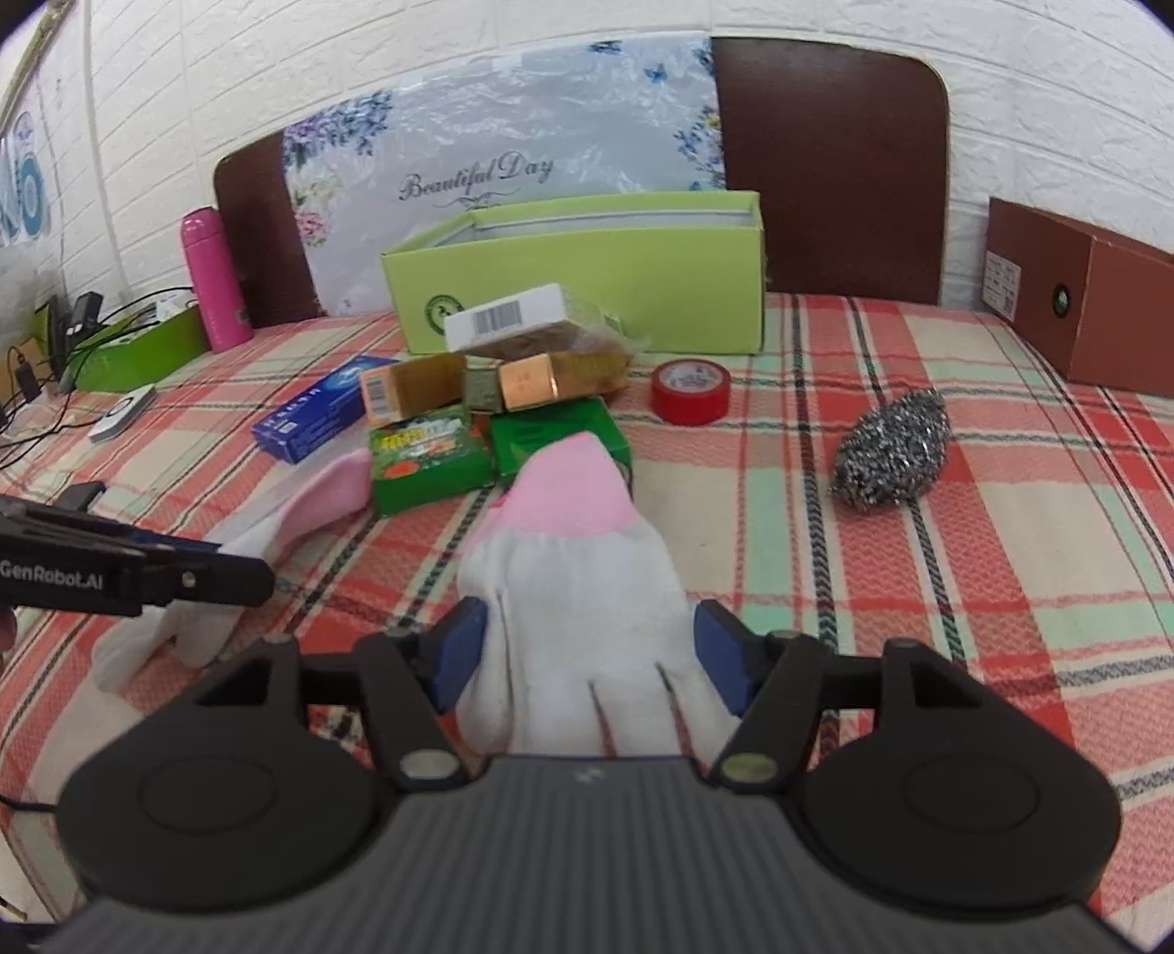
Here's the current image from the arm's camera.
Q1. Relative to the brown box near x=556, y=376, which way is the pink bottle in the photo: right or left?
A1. left

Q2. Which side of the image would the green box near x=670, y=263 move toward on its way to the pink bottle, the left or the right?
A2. left

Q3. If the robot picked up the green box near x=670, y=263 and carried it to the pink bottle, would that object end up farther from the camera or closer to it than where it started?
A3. farther

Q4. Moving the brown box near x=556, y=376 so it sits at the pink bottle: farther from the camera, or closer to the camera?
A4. farther

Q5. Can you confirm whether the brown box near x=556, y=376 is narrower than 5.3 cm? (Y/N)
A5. Y

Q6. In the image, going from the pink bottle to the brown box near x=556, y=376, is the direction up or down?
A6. down

